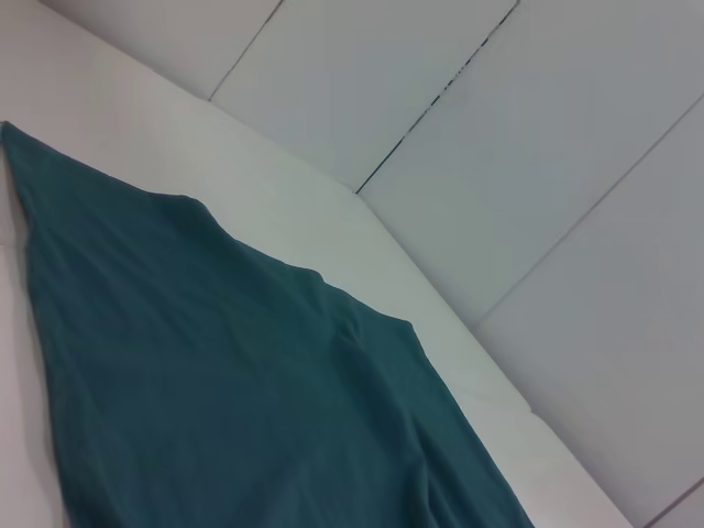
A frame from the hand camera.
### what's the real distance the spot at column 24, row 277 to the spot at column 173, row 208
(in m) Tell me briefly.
Roughly 0.214 m.

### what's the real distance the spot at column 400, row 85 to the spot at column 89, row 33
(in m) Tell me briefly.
Roughly 0.533 m.

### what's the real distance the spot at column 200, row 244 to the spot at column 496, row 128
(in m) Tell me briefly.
Roughly 0.742 m.

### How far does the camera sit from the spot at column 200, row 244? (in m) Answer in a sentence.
That's 0.591 m.

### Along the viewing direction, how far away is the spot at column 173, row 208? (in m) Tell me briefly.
Estimated at 0.600 m.

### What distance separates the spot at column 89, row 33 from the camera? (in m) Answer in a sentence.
I'd estimate 0.915 m.

